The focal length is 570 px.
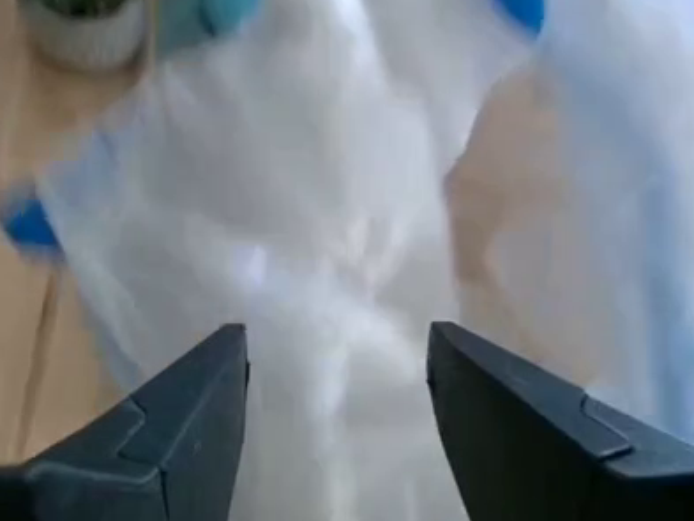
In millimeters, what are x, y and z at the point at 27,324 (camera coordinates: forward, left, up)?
(372, 219, -44)

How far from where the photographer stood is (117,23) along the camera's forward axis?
0.388m

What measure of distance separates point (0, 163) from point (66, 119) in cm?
5.8

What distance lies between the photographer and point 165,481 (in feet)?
0.182

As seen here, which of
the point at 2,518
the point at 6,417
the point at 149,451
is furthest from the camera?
the point at 6,417

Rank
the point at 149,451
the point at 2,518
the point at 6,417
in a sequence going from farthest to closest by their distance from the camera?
the point at 6,417, the point at 149,451, the point at 2,518

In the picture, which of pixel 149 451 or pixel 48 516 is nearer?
pixel 48 516

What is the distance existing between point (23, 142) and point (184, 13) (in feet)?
0.515

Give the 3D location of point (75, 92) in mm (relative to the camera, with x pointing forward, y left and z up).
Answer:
(419, 210, 130)

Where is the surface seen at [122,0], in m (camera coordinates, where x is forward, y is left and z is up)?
(0.381, 0.156, 0.181)

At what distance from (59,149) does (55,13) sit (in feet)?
0.312

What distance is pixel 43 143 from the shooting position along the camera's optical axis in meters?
0.402

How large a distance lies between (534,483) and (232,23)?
1.315ft

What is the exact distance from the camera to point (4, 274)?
1.223ft

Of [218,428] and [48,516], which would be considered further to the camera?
[218,428]

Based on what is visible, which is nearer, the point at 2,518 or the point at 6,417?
the point at 2,518

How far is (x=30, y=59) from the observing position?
1.351 ft

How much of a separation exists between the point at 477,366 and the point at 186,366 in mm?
43

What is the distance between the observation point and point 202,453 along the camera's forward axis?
6.9 cm

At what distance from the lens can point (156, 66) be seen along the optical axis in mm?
450

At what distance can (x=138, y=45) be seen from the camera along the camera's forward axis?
0.437 metres

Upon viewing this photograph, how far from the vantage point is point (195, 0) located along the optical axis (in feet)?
1.391
